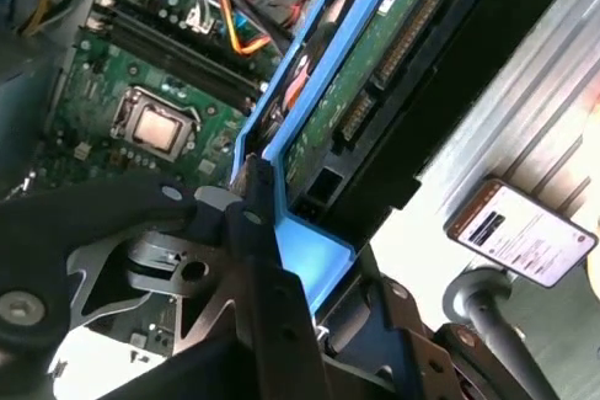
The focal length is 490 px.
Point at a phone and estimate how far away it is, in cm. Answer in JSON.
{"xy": [519, 236], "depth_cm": 51.7}
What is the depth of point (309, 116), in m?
0.150
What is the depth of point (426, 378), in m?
0.088
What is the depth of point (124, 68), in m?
0.422
